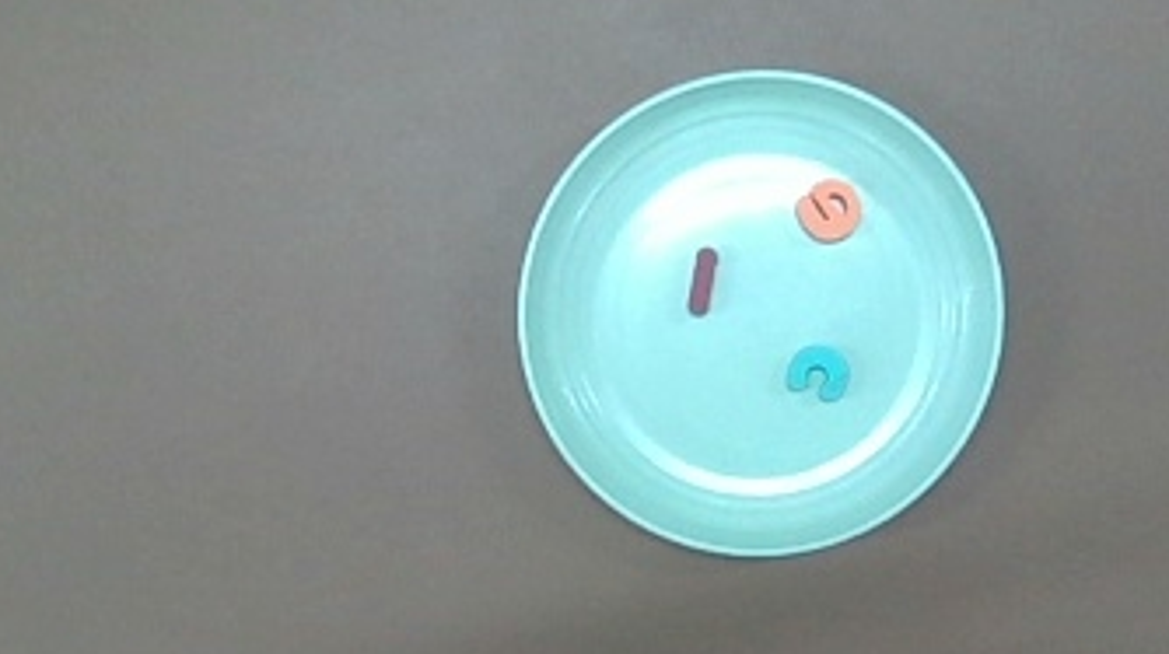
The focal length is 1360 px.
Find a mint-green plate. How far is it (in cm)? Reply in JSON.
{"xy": [680, 410], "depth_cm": 57.6}
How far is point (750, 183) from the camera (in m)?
0.56
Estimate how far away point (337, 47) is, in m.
0.56
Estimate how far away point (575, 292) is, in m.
0.56
